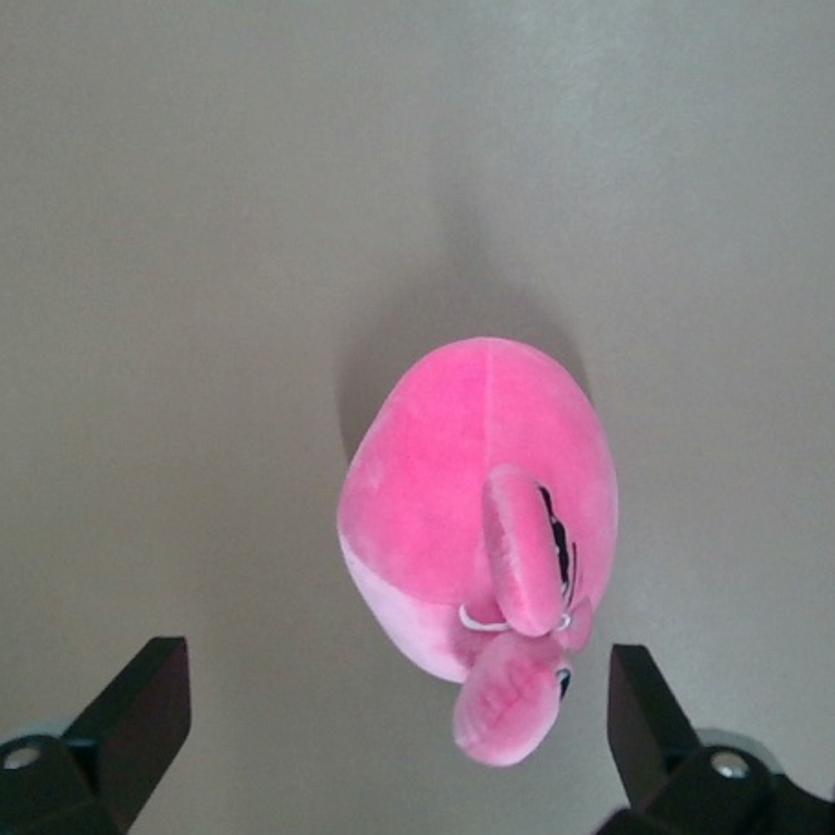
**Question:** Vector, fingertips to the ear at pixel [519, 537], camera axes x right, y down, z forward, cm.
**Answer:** (3.7, -1.9, 9.1)

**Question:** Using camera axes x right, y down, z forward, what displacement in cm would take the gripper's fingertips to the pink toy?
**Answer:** (2.4, -2.5, 12.1)

